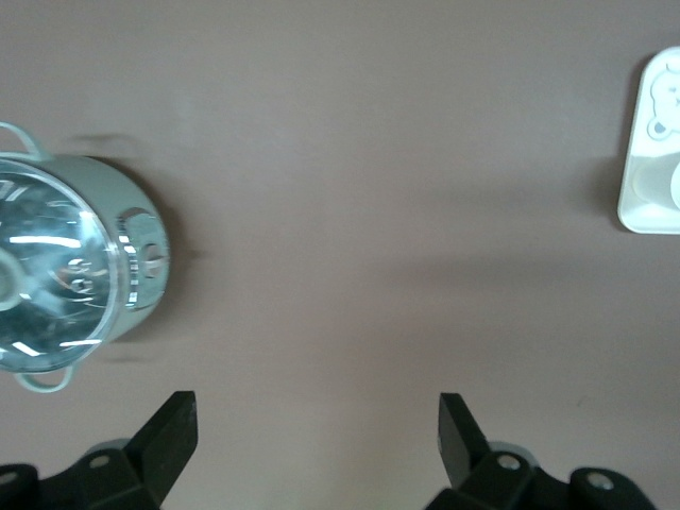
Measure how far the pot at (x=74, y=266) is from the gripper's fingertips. 44.5 centimetres
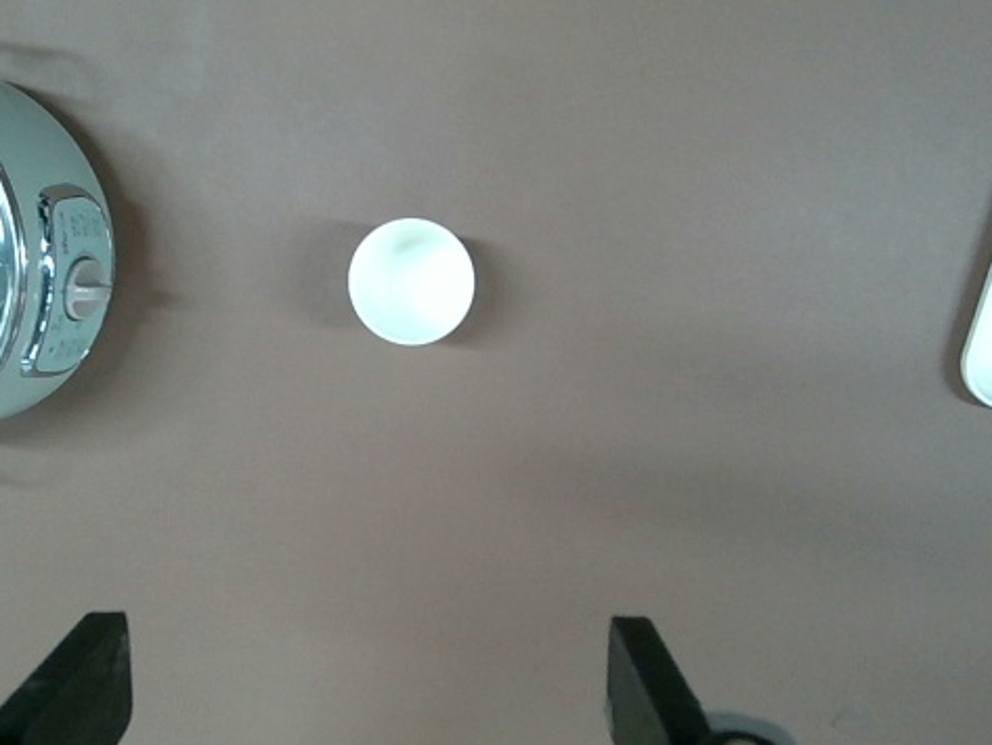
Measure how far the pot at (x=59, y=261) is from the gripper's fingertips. 40.0 centimetres
